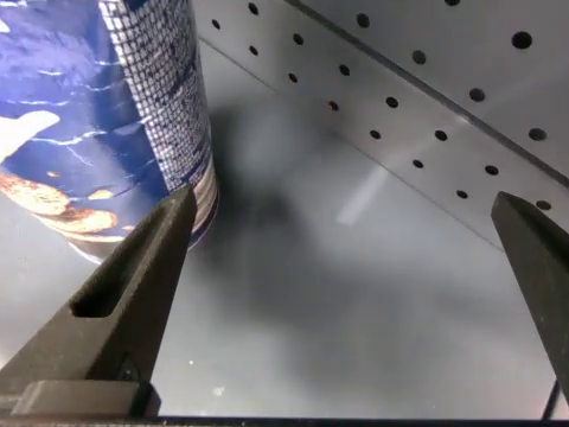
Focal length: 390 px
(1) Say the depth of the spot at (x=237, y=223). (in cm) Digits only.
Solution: 19.0
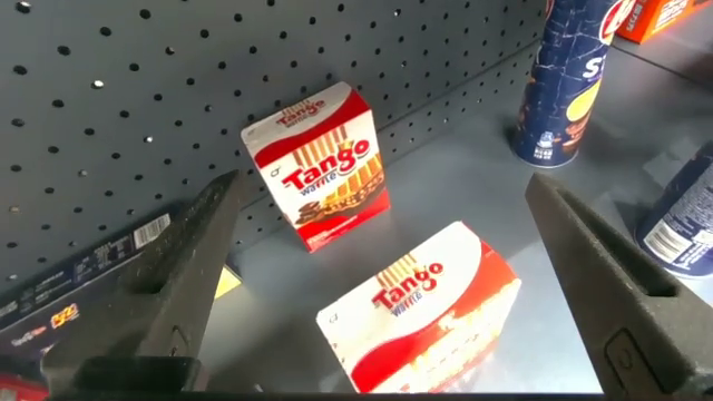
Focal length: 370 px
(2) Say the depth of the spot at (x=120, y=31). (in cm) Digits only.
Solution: 21.7
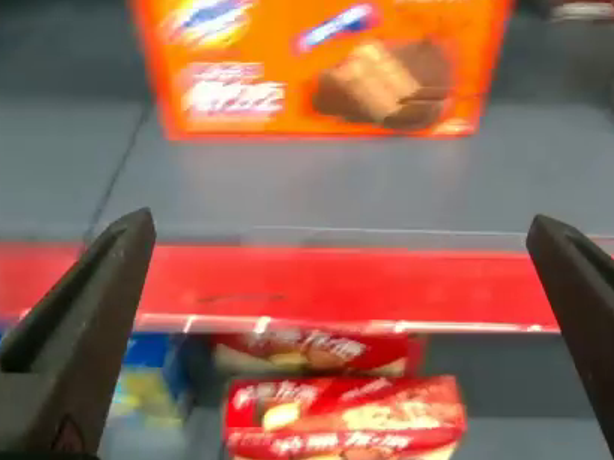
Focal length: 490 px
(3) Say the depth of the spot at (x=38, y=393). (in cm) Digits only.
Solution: 6.8
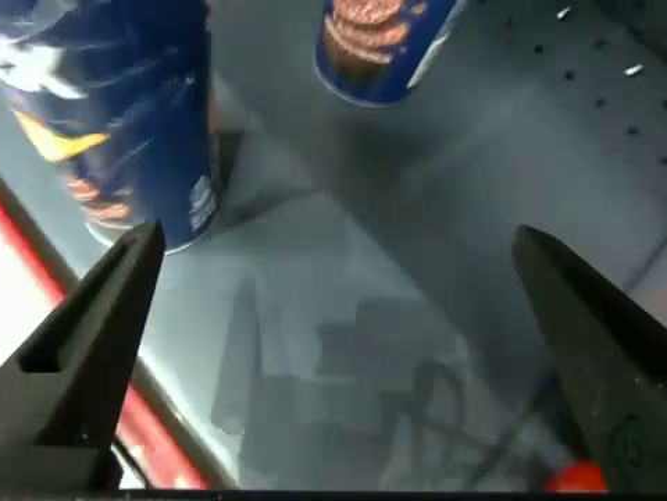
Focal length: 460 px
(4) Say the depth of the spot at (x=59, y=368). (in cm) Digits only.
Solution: 7.6
